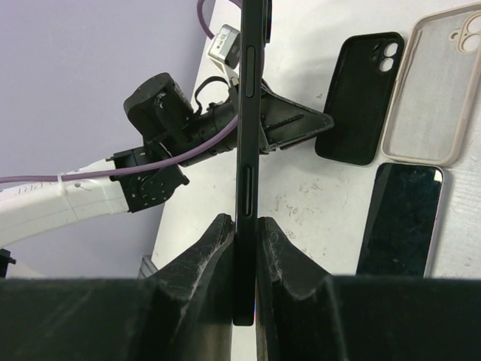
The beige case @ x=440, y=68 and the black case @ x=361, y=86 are 91 mm apart.
